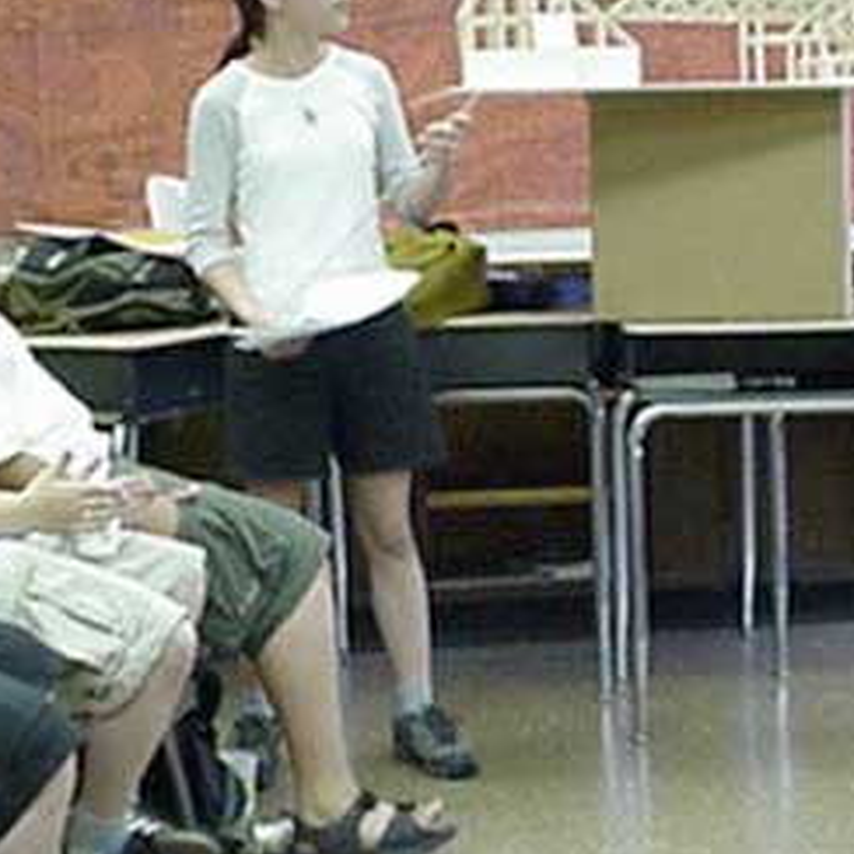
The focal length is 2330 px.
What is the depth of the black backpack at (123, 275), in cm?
410.9
